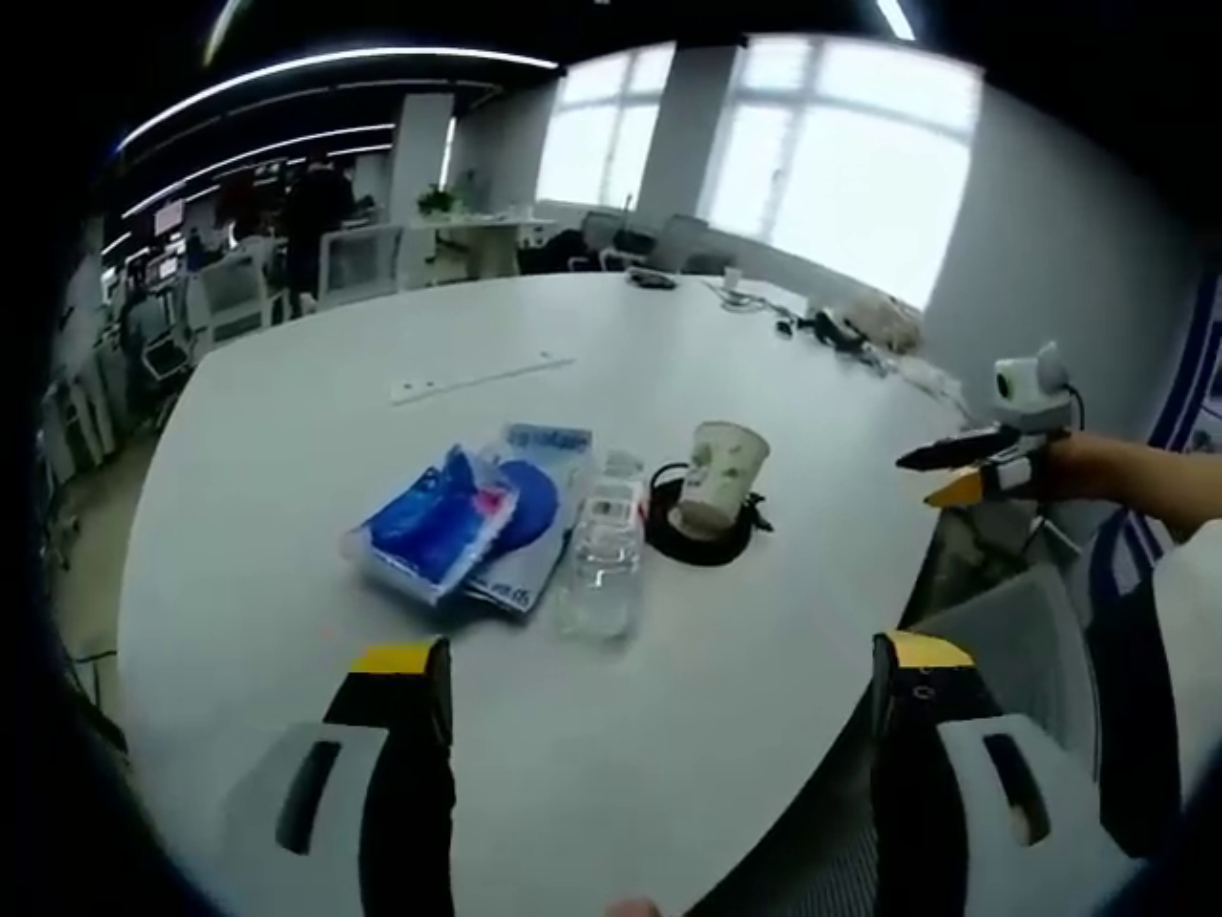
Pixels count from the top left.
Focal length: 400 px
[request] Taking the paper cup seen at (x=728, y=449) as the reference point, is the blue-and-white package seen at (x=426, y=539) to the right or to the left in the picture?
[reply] left
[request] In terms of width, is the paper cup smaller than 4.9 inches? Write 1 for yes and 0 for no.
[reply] 1
